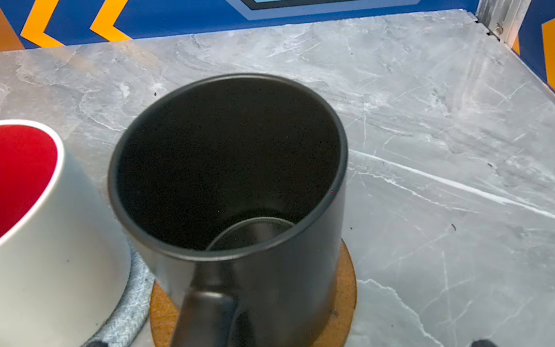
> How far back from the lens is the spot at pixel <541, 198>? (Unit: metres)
roughly 0.223 metres
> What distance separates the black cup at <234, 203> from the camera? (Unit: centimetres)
roughly 19.5 centimetres
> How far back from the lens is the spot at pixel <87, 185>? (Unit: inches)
roughly 6.6 inches
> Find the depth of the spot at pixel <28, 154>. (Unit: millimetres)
roughly 179 millimetres
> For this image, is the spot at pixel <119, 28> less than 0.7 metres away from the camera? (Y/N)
Y
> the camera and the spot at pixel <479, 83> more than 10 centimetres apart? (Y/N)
Y
